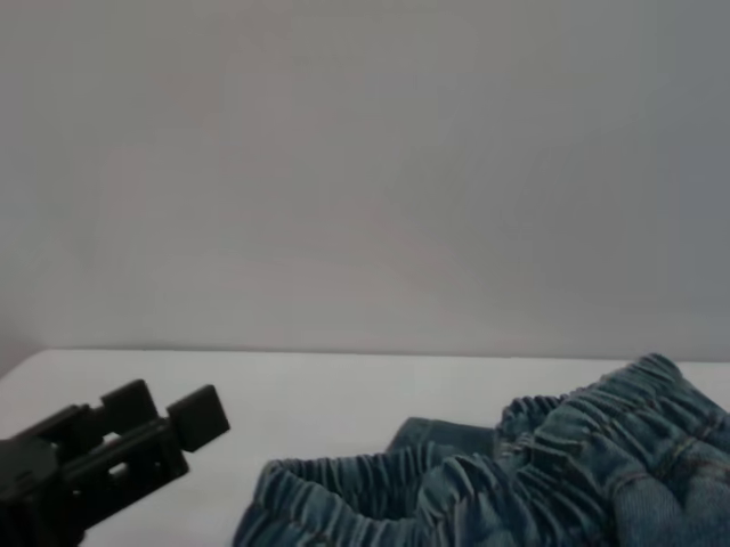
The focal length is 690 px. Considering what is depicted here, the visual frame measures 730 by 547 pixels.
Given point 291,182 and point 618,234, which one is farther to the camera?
point 291,182

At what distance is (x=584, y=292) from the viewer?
0.349 metres

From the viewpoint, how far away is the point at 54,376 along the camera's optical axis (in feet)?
2.096

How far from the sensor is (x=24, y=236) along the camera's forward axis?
21.27 inches

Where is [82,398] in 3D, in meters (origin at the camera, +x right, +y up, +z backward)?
(-0.241, -0.102, -0.578)

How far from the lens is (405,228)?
369 millimetres

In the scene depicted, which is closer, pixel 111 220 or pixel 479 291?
pixel 479 291

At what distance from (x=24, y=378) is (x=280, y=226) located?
394mm

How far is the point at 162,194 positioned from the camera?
43.7 centimetres

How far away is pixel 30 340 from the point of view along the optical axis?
67.3 cm

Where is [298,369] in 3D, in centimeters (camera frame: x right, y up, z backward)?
(-5.3, -6.7, -49.0)

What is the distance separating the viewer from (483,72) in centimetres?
28.7

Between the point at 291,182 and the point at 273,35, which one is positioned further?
the point at 291,182

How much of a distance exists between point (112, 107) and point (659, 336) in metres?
0.324

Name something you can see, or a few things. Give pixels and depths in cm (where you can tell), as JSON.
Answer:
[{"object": "plain grey wall", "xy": [365, 170], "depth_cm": 35.2}, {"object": "waist", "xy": [479, 490]}]

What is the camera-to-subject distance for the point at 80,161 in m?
0.447

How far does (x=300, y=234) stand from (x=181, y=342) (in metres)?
0.213

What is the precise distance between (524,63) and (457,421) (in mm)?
197
